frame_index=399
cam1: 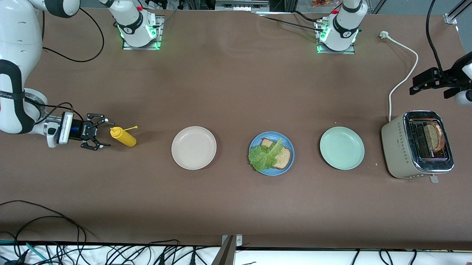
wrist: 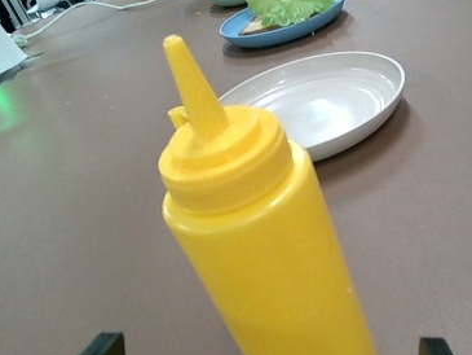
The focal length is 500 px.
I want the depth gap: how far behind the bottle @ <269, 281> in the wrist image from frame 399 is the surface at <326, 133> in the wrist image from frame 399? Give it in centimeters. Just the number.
28.0
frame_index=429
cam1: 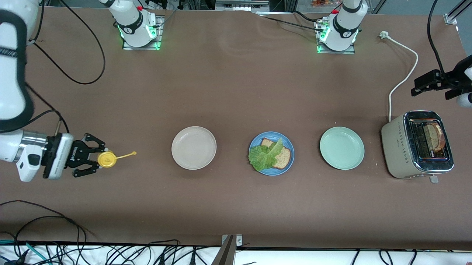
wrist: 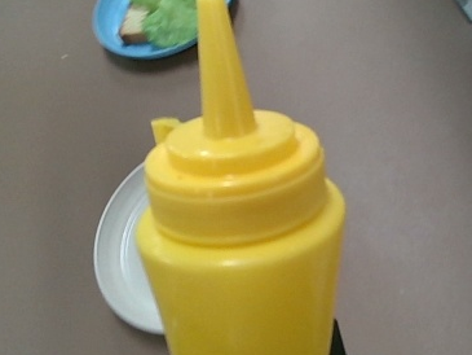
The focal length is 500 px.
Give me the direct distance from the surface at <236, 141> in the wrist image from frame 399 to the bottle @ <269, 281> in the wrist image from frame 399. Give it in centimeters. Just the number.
4.3
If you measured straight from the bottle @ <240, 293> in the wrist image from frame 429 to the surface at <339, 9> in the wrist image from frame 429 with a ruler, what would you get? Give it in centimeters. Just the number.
57.5
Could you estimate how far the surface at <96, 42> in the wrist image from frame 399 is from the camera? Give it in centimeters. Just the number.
112.3
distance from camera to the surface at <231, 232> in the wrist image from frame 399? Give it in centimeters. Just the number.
13.8
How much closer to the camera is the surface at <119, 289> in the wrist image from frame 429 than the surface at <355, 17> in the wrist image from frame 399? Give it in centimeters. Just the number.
18.9
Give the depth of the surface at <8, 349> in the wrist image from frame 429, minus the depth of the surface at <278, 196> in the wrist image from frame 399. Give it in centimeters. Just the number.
39.8
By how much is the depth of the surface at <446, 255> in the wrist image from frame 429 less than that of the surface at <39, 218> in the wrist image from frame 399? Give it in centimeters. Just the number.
7.1
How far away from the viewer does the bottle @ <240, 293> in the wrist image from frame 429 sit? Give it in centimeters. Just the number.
8.8
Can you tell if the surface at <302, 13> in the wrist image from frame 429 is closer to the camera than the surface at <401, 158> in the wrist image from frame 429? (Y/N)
N
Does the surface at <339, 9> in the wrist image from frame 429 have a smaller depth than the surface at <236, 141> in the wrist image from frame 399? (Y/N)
N
